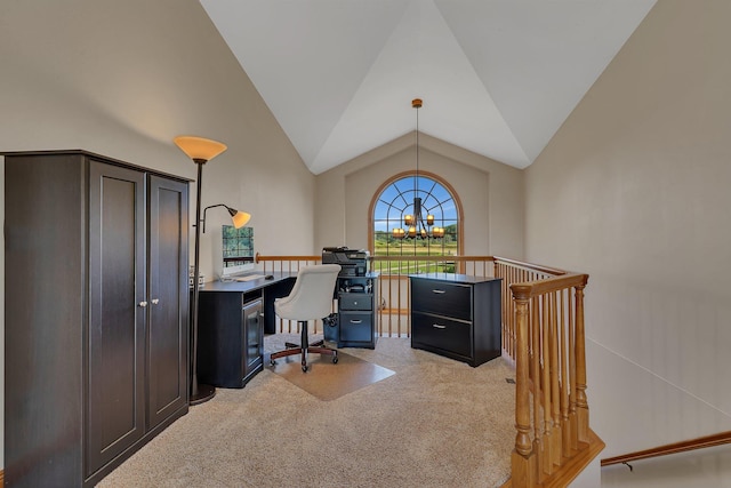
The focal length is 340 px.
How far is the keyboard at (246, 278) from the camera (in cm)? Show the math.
Edge pixels: (234, 280), (263, 275)
Real size ≈ 29.8 cm
Size in pixels = √((263 − 234)² + (280 − 275)²) = 29 px
Depth = focal length × real size ÷ size in pixels = 340 × 29.8 ÷ 29 = 349.4 cm
